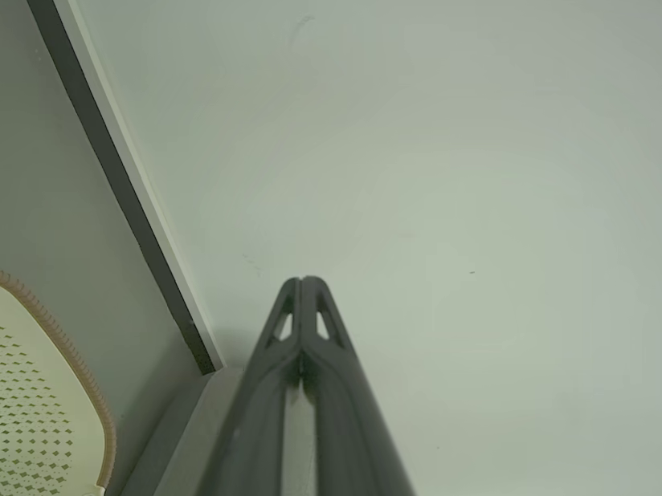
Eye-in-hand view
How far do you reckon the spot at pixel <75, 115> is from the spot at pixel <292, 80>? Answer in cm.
36.0
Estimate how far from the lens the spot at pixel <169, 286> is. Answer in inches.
30.8
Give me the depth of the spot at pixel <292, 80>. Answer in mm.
547
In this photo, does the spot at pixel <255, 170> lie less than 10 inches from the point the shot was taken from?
no
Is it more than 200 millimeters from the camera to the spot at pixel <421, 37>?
yes
